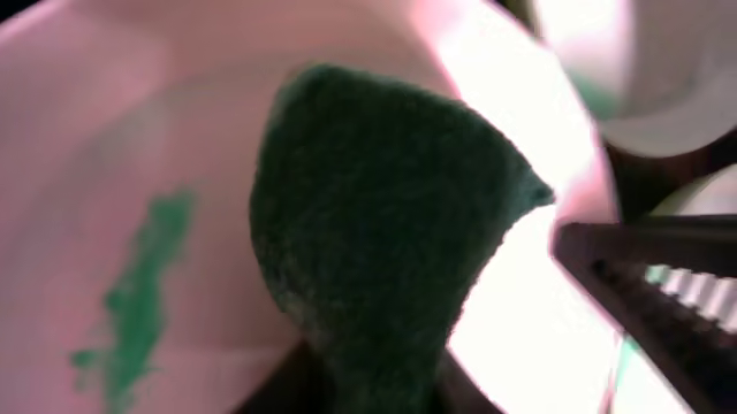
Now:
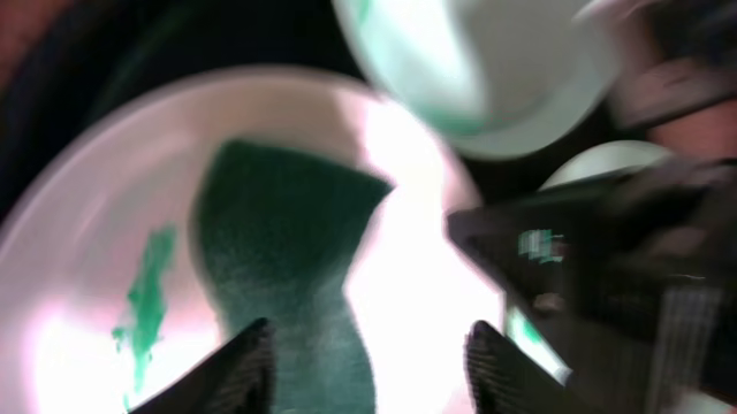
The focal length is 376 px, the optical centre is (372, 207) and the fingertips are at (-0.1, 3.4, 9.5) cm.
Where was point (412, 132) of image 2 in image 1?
[559, 103]
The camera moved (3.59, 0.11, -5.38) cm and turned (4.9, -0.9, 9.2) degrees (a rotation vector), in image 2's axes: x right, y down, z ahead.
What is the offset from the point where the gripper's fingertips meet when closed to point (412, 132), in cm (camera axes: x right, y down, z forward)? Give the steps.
Match in image 1: (559, 103)
Lens distortion: small
With the camera's turn undone = (559, 103) rotated by (-4.9, 0.9, -9.2) degrees = (546, 108)
Disparity in x = 546 - 412 = 134 px
Pixels from centre = 546 - 372 = 174 px
Depth = (focal length * move right - pixels from centre * move ahead) / disparity = (376 * 3.59 - 174 * (-5.38)) / 134 = (1349.84 - (-936.12)) / 134 = 2285.96 / 134 = 17.1 cm
Right of the camera = (x - centre x) * depth / focal length = (412 - 372) * 17.1 / 376 = 1.8 cm
Down from the camera = (y - centre y) * depth / focal length = (132 - 207) * 17.1 / 376 = -3.4 cm
Offset = (right, down, depth) - fingertips = (1.8, -3.4, 17.1) - (-0.1, 3.4, 9.5) = (1.9, -6.8, 7.6) cm
Would the fingertips close on that exact spot? no
